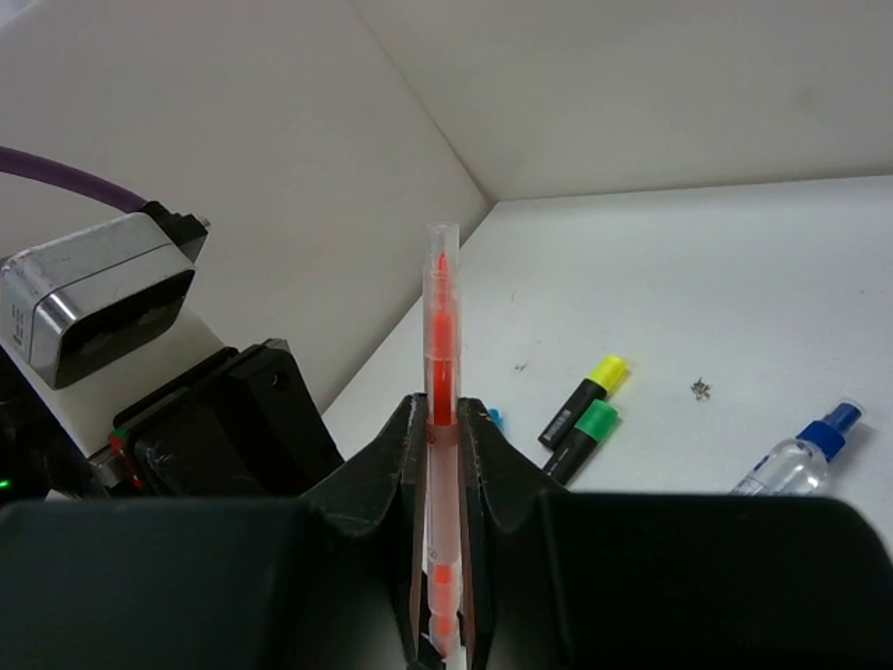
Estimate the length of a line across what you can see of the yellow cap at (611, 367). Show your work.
True size ≈ 3.1 cm
Edge pixels: (599, 384), (619, 358)
Size in the image = √((619 - 599)² + (384 - 358)²) = 33 px
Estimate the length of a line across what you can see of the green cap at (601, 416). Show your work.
True size ≈ 3.0 cm
Edge pixels: (587, 434), (609, 406)
Size in the image = √((609 - 587)² + (434 - 406)²) = 36 px
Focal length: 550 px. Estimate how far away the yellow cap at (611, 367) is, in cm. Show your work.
Depth = focal length · true size / size in the image = 550 · 3.1 / 33 = 51.7 cm
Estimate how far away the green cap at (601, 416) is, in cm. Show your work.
Depth = focal length · true size / size in the image = 550 · 3.0 / 36 = 45.8 cm
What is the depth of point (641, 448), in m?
0.443
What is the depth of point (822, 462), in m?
0.338
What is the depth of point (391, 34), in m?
0.754
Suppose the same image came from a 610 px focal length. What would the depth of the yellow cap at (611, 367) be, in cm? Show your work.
Depth = focal length · true size / size in the image = 610 · 3.1 / 33 = 57.3 cm
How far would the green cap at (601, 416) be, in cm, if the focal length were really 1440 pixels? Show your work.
Depth = focal length · true size / size in the image = 1440 · 3.0 / 36 = 120.0 cm
